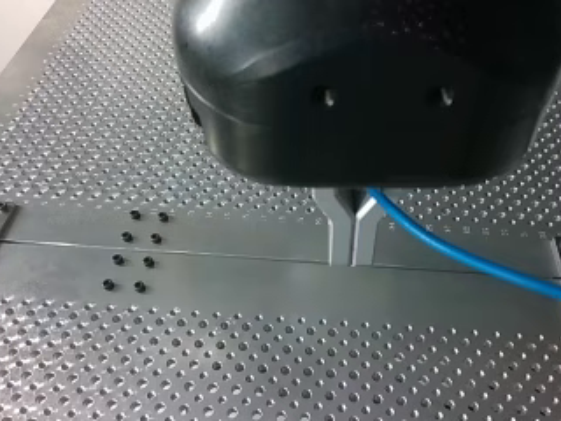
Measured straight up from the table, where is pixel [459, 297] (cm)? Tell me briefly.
Measured up from the table, pixel [459, 297] is at 0.0 centimeters.
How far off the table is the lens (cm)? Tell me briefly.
The camera is 43.6 centimeters above the table.
